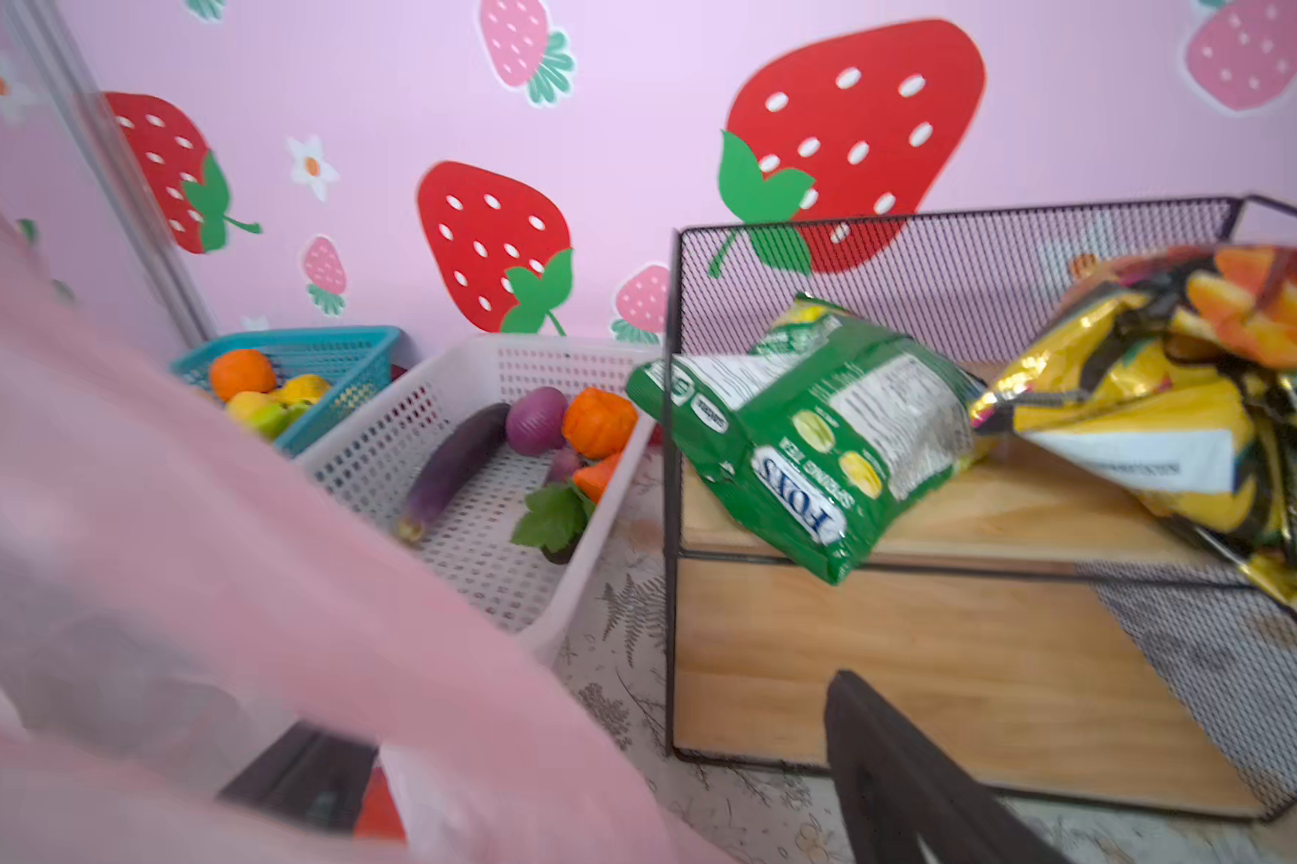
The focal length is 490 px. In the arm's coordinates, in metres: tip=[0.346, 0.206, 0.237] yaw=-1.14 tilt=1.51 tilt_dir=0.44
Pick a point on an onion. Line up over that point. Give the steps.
Onion: pixel (537, 413)
Spot straight below the gripper: below the picture
Error right in the picture ≈ -0.072 m
Error up in the picture ≈ 0.381 m
Picture right, in the arm's axes = (cos(yaw), sin(yaw)) = (cos(-1.14), sin(-1.14)) = (0.418, -0.909)
Picture up, in the arm's axes = (-sin(yaw), cos(yaw)) = (0.909, 0.418)
Move = error right * picture right + error up * picture up = -0.072 * (0.418, -0.909) + 0.381 * (0.909, 0.418) = (0.316, 0.225) m
Target = tip + move = (0.346, 0.206) + (0.316, 0.225) = (0.662, 0.431) m
Distance to move = sqrt(0.316^2 + 0.225^2) = 0.388 m
Lined up before moving (within 0.02 m)? 0.388 >= 0.02, so no
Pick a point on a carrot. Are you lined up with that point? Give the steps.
Carrot: pixel (591, 477)
Spot straight below the gripper: below the picture
Error right in the picture ≈ -0.016 m
Error up in the picture ≈ 0.268 m
Picture right, in the arm's axes = (cos(yaw), sin(yaw)) = (cos(-1.14), sin(-1.14)) = (0.418, -0.909)
Picture up, in the arm's axes = (-sin(yaw), cos(yaw)) = (0.909, 0.418)
Move = error right * picture right + error up * picture up = -0.016 * (0.418, -0.909) + 0.268 * (0.909, 0.418) = (0.237, 0.127) m
Target = tip + move = (0.346, 0.206) + (0.237, 0.127) = (0.583, 0.333) m
Distance to move = sqrt(0.237^2 + 0.127^2) = 0.269 m
Lined up (within 0.02 m)? 0.269 >= 0.02, so no
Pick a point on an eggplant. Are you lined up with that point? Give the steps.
Eggplant: pixel (474, 441)
Spot straight below the gripper: below the picture
Error right in the picture ≈ -0.141 m
Error up in the picture ≈ 0.374 m
Picture right, in the arm's axes = (cos(yaw), sin(yaw)) = (cos(-1.14), sin(-1.14)) = (0.418, -0.909)
Picture up, in the arm's axes = (-sin(yaw), cos(yaw)) = (0.909, 0.418)
Move = error right * picture right + error up * picture up = -0.141 * (0.418, -0.909) + 0.374 * (0.909, 0.418) = (0.281, 0.285) m
Target = tip + move = (0.346, 0.206) + (0.281, 0.285) = (0.627, 0.491) m
Distance to move = sqrt(0.281^2 + 0.285^2) = 0.400 m
Lined up (within 0.02 m)? 0.400 >= 0.02, so no
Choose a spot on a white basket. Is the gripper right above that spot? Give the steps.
White basket: pixel (363, 462)
Spot straight below the gripper: below the picture
Error right in the picture ≈ -0.220 m
Error up in the picture ≈ 0.307 m
Picture right, in the arm's axes = (cos(yaw), sin(yaw)) = (cos(-1.14), sin(-1.14)) = (0.418, -0.909)
Picture up, in the arm's axes = (-sin(yaw), cos(yaw)) = (0.909, 0.418)
Move = error right * picture right + error up * picture up = -0.220 * (0.418, -0.909) + 0.307 * (0.909, 0.418) = (0.187, 0.328) m
Target = tip + move = (0.346, 0.206) + (0.187, 0.328) = (0.533, 0.534) m
Distance to move = sqrt(0.187^2 + 0.328^2) = 0.378 m
Lined up (within 0.02 m)? 0.378 >= 0.02, so no
